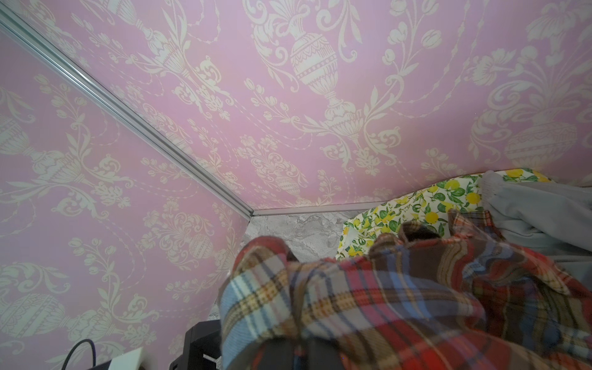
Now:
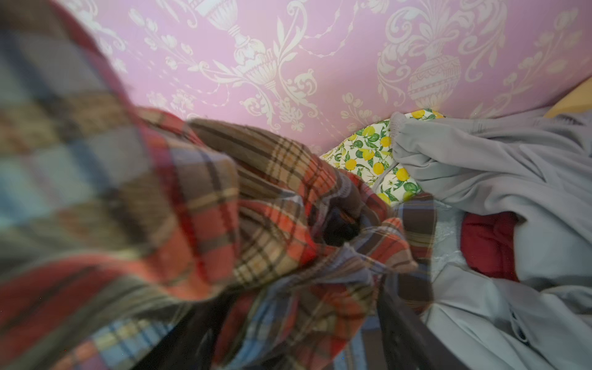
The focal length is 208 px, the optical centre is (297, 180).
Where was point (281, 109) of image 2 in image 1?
[359, 156]
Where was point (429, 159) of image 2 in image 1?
[532, 228]
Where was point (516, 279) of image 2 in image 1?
out of view
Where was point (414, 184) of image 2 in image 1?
hidden
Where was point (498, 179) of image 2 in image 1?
out of view
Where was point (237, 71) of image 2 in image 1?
[324, 124]
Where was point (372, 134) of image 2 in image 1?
[457, 188]
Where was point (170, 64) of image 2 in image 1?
[266, 117]
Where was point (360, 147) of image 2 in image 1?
[442, 200]
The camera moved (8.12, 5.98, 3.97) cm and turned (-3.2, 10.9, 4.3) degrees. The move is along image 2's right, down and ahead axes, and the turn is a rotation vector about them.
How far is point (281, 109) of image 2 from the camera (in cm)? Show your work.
Same point in image 1: (359, 156)
Lens distortion: small
Without the rotation = (359, 156) rotated by (3.2, -10.9, -4.3) degrees = (316, 142)
Disparity in x = 316 - 281 = 35 px
Pixels from centre = 316 - 297 = 19 px
Depth = (focal length × move right - pixels from centre × move ahead) / disparity = (208 × 8.12 - 19 × 3.97) / 35 = (1688.96 - 75.43) / 35 = 1613.53 / 35 = 46.1 cm
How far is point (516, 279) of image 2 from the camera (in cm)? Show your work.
Same point in image 1: out of view, so can't triangulate
Depth ≈ 25.1 cm
